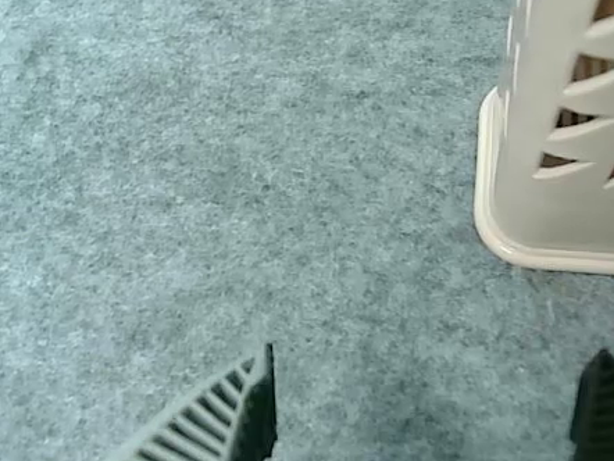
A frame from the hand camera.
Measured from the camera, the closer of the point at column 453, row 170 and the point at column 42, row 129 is the point at column 453, row 170.
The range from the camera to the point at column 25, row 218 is 21 centimeters.
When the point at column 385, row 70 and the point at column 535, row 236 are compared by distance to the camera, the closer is the point at column 535, row 236.
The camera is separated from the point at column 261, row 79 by 22 centimeters.
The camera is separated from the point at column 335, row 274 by 18 centimeters.
